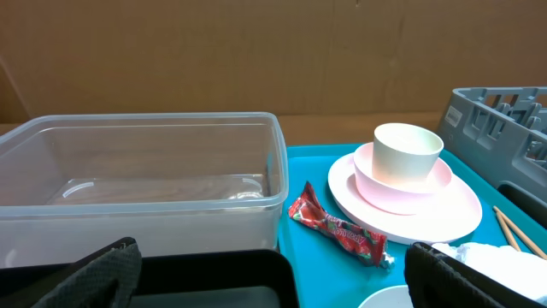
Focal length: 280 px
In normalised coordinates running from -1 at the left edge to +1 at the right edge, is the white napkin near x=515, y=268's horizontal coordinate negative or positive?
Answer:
positive
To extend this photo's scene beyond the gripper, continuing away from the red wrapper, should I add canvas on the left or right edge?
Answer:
left
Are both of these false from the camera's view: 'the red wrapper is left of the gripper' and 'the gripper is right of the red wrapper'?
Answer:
yes
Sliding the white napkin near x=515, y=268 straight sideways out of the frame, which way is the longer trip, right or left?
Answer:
left
